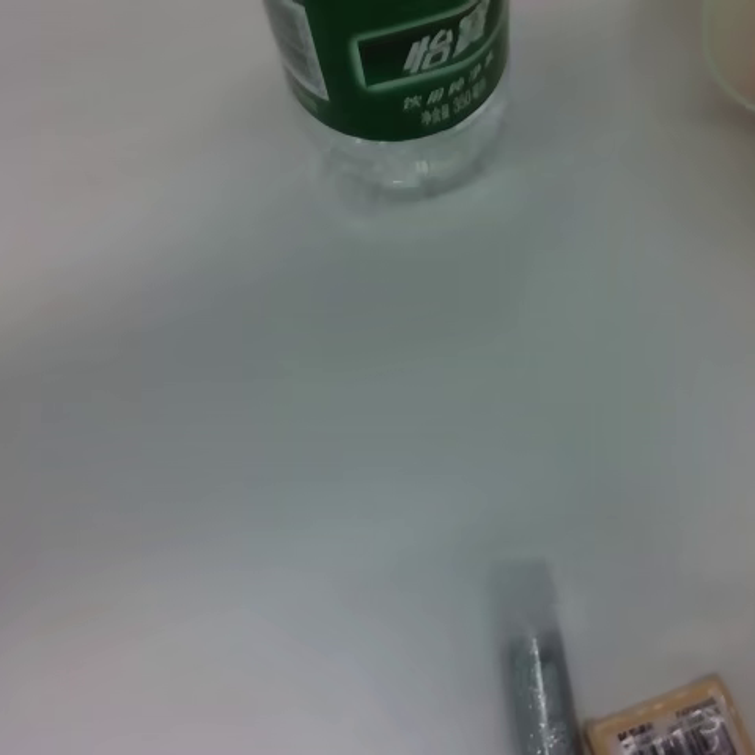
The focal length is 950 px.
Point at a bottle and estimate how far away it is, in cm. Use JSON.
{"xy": [397, 79], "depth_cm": 22.0}
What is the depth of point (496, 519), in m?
0.232
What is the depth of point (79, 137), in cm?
27.9
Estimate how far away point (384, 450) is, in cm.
24.0
